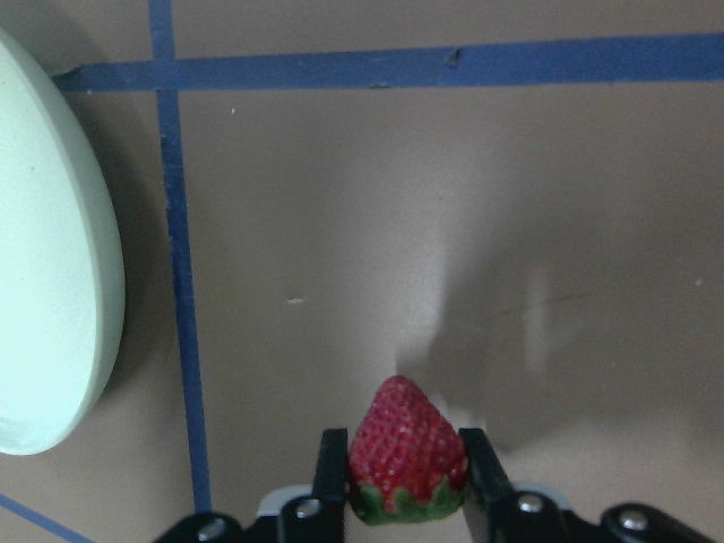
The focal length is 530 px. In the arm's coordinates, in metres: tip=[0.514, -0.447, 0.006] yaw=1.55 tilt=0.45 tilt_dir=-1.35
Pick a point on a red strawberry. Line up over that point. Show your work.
Red strawberry: pixel (407, 454)
Spot straight below the gripper: (403, 462)
Gap right in the image ~ 0.011 m
Gap up in the image ~ 0.017 m
Image right, in the arm's axes = (cos(yaw), sin(yaw)) = (cos(1.55), sin(1.55)) = (0.021, 1.000)
Image up, in the arm's axes = (-sin(yaw), cos(yaw)) = (-1.000, 0.021)
Move = gap right * image right + gap up * image up = 0.011 * (0.021, 1.000) + 0.017 * (-1.000, 0.021) = (-0.017, 0.011) m
Target = tip + move = (0.514, -0.447) + (-0.017, 0.011) = (0.497, -0.436) m
Length of the move = sqrt((-0.017)**2 + 0.011**2) = 0.02025 m
Lined up to begin with (within 0.02 m)? 0.02025 >= 0.02, so no
